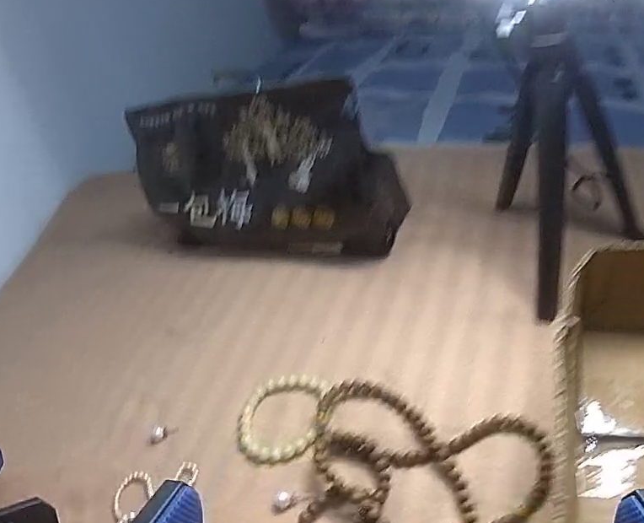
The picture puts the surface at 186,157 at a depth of 43.7 centimetres.
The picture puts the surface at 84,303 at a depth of 47.1 centimetres.
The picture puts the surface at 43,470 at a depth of 32.1 centimetres.
